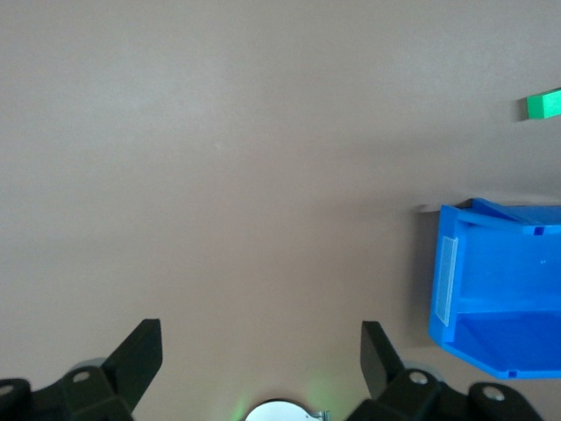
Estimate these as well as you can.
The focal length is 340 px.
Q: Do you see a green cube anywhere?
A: Yes
